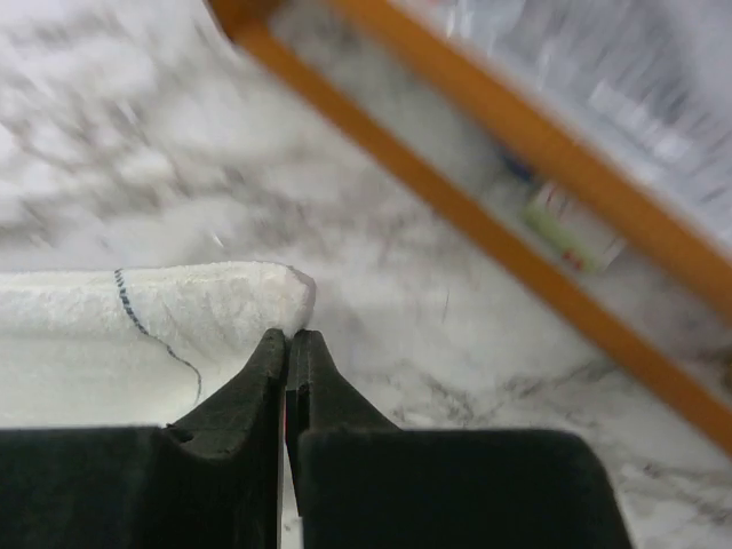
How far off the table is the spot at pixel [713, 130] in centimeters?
about 15.8 cm
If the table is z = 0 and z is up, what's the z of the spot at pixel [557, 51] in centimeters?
about 16.0 cm
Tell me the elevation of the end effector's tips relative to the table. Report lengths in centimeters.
about 18.9 cm
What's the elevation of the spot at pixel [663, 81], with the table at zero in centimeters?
about 15.9 cm
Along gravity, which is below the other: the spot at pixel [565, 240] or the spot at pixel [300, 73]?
the spot at pixel [300, 73]
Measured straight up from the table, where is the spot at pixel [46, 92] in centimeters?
about 0.0 cm
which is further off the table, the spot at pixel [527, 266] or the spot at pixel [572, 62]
the spot at pixel [572, 62]
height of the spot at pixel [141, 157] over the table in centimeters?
about 0.0 cm
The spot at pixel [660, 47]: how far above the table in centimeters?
about 15.9 cm
